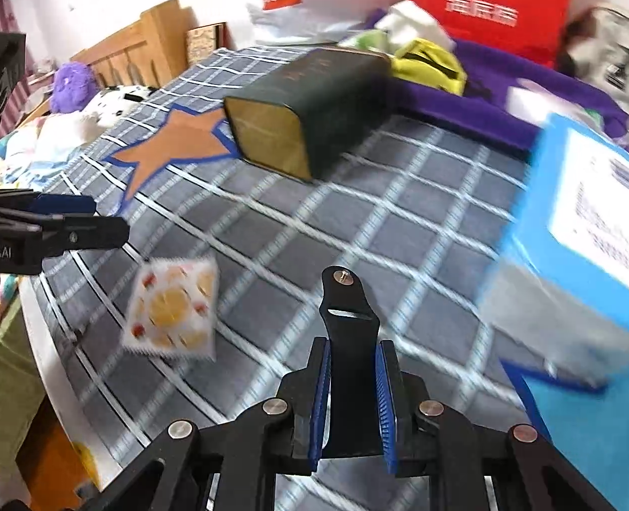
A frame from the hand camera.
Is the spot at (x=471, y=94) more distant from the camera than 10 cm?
Yes
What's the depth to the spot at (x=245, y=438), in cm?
Roughly 6.5 cm
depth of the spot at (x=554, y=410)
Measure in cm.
Roughly 10.2 cm
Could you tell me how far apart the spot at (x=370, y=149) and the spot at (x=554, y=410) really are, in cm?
Roughly 21.6 cm
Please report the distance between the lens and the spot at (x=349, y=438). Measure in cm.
Roughly 10.3 cm
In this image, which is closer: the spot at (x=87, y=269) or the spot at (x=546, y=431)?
The spot at (x=546, y=431)
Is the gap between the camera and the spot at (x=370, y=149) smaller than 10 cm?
No
